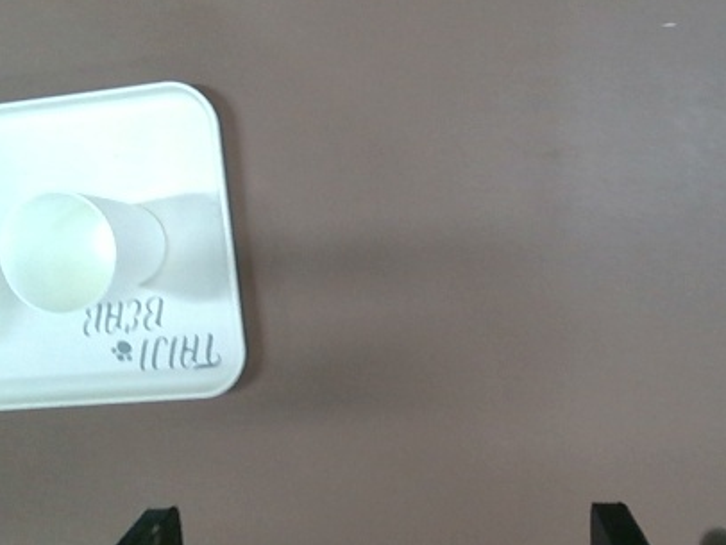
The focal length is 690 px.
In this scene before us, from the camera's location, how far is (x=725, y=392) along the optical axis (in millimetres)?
432

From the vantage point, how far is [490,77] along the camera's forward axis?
1.463 feet

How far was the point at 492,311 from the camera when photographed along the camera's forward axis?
1.513 ft

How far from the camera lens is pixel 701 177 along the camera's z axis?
1.385 ft

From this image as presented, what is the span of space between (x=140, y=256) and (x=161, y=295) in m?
0.050

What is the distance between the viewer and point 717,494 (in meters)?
0.440

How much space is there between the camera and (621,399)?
44.8 cm

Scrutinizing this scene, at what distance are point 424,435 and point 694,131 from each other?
0.887 feet

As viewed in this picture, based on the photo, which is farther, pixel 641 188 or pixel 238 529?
pixel 238 529

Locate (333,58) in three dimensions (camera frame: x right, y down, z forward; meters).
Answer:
(-0.019, -0.145, 0.468)

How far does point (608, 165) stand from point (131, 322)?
352 mm

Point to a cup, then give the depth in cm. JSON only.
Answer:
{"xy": [56, 251], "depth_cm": 47.6}

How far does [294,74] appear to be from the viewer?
475 millimetres

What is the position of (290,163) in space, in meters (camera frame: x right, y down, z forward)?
(-0.049, -0.075, 0.482)

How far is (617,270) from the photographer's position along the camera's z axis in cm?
44.0

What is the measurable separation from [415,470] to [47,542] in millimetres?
295

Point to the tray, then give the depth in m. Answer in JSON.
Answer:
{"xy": [124, 129], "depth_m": 0.503}

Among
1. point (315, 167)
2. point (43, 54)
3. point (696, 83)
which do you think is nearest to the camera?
point (696, 83)

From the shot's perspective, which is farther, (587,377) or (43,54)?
(43,54)
